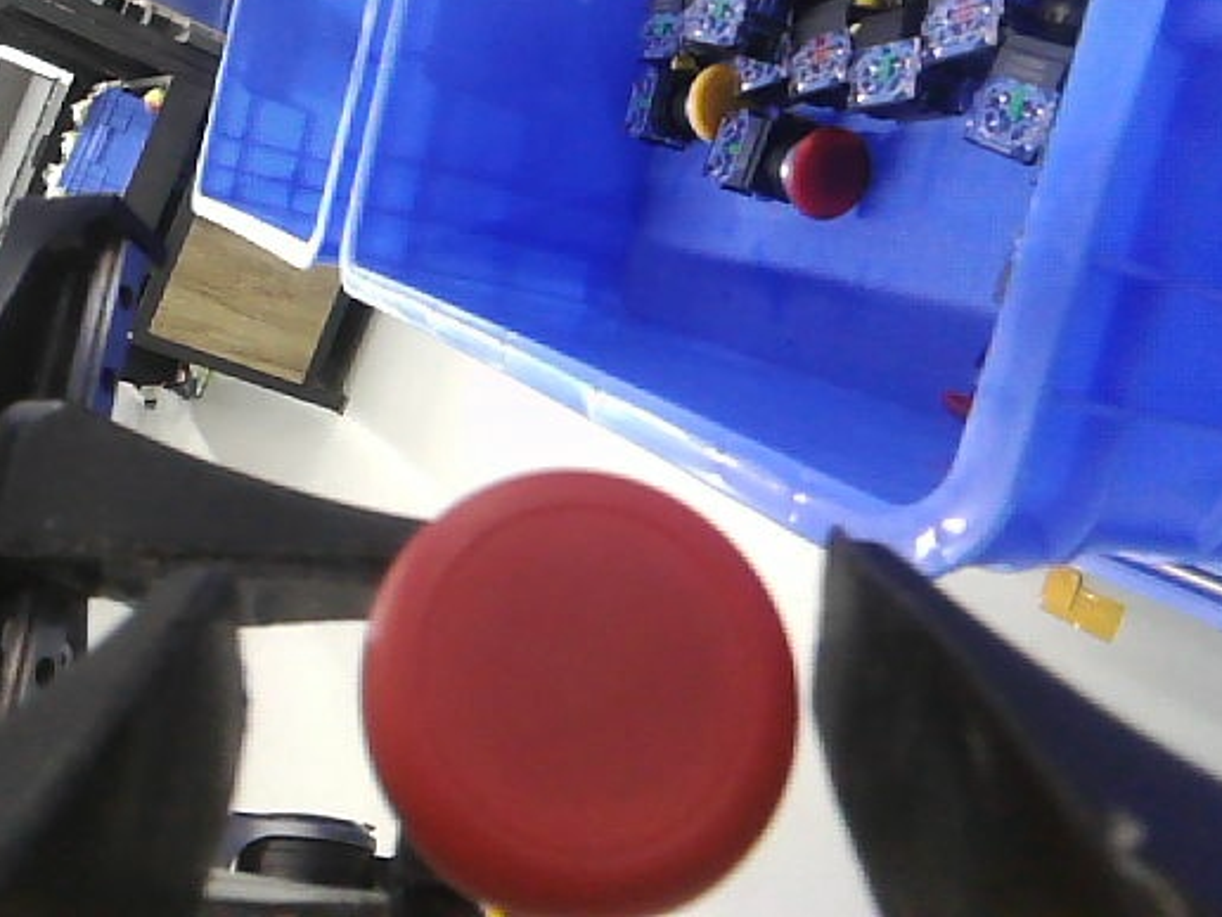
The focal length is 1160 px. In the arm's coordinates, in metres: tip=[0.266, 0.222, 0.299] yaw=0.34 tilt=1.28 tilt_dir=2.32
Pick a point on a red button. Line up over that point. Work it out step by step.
Red button: at (583, 678)
Spot straight below the gripper: (534, 641)
Error right in the image ≈ 0.013 m
Error up in the image ≈ -0.010 m
Image right, in the arm's axes = (cos(yaw), sin(yaw)) = (cos(0.34), sin(0.34)) = (0.943, 0.333)
Image up, in the arm's axes = (-sin(yaw), cos(yaw)) = (-0.333, 0.943)
Move = error right × image right + error up × image up = 0.013 × (0.943, 0.333) + (-0.010) × (-0.333, 0.943) = (0.016, -0.005) m
Target = tip + move = (0.266, 0.222) + (0.016, -0.005) = (0.282, 0.217) m
Distance to move = √(0.016² + (-0.005)²) = 0.017 m
Already lined up (within 0.02 m)? 0.017 < 0.02, so yes
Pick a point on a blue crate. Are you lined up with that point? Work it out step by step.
Blue crate: at (766, 347)
Spot straight below the gripper: (534, 641)
Error right in the image ≈ -0.175 m, ignoring height (the point only appears right of the landing spot because of the viewpoint)
Error up in the image ≈ 0.285 m
Image right, in the arm's axes = (cos(yaw), sin(yaw)) = (cos(0.34), sin(0.34)) = (0.943, 0.333)
Image up, in the arm's axes = (-sin(yaw), cos(yaw)) = (-0.333, 0.943)
Move = error right × image right + error up × image up = -0.175 × (0.943, 0.333) + 0.285 × (-0.333, 0.943) = (-0.260, 0.210) m
Target = tip + move = (0.266, 0.222) + (-0.260, 0.210) = (0.006, 0.432) m
Distance to move = √((-0.260)² + 0.210²) = 0.334 m
Lined up (within 0.02 m)? 0.334 ≥ 0.02, so no
